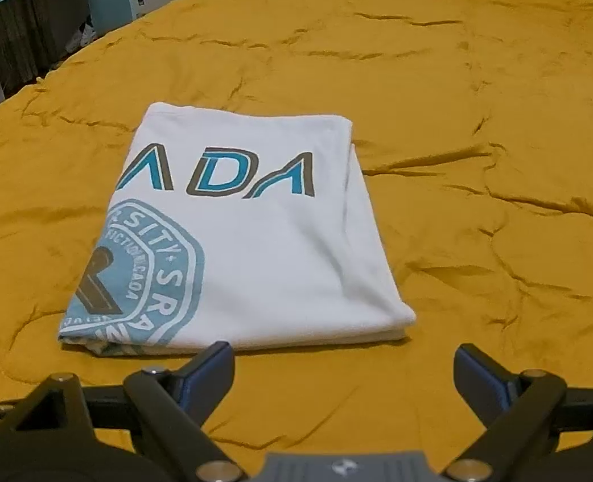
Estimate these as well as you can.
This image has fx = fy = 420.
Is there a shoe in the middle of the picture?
No, there is no shoe there.
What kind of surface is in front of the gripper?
It is a wrinkled, mustard-yellow cover that looks like a bedspread.
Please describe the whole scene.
A folded white piece of fabric with blue and brown lettering and a round printed emblem lies on a creased yellow cover. Two dark gripper fingers reach in from the bottom of the view. A dark curtain-like shape and some pale objects are partly visible in the top left corner.
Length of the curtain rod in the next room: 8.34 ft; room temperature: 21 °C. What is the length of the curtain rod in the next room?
8.34 ft
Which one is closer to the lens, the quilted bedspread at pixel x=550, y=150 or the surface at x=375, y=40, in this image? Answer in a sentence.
The quilted bedspread at pixel x=550, y=150 is in front.
